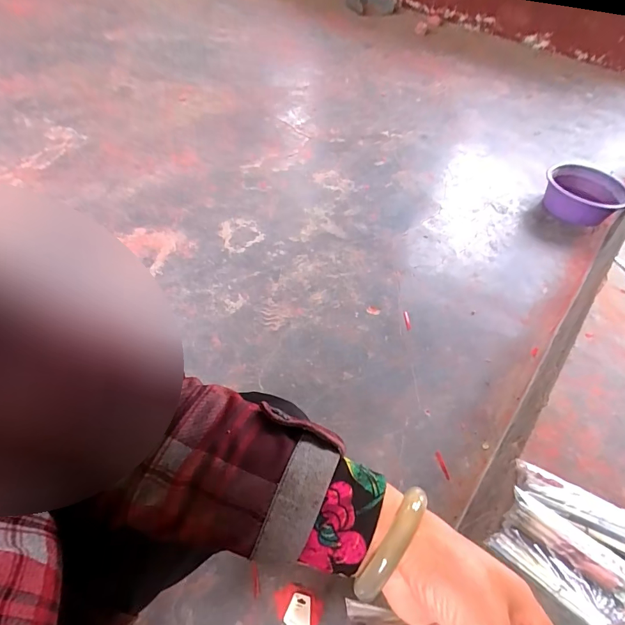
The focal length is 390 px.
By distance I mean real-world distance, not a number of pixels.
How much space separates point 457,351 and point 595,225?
0.85 metres

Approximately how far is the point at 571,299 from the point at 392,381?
63.1 cm

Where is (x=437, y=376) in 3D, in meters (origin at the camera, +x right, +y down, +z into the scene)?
(0.302, 0.154, 0.932)

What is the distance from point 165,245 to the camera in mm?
1197

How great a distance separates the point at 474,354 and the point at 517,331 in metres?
0.16

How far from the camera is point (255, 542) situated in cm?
24.4

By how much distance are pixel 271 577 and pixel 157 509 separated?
0.52 metres

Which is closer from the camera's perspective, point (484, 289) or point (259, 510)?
point (259, 510)

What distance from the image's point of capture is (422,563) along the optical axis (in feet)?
0.72

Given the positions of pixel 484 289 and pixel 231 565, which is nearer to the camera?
pixel 231 565

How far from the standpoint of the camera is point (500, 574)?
223 millimetres

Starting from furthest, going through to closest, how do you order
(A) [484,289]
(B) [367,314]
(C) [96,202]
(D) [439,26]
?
(D) [439,26] → (C) [96,202] → (A) [484,289] → (B) [367,314]

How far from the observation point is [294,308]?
40.84 inches

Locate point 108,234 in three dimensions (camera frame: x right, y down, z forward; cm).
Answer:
(-68.0, -25.8, 130.5)

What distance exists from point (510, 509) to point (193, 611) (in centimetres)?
52.6

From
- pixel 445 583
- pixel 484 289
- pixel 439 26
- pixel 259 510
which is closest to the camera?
pixel 445 583

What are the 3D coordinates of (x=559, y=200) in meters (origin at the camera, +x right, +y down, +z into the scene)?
(0.884, -0.398, 1.389)

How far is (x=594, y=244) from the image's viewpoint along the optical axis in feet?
4.45

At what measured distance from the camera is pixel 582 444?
66.0cm

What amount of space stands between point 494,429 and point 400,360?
255mm

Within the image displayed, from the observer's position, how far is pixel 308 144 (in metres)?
1.52

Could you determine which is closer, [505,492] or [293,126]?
[505,492]

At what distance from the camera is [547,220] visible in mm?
1384
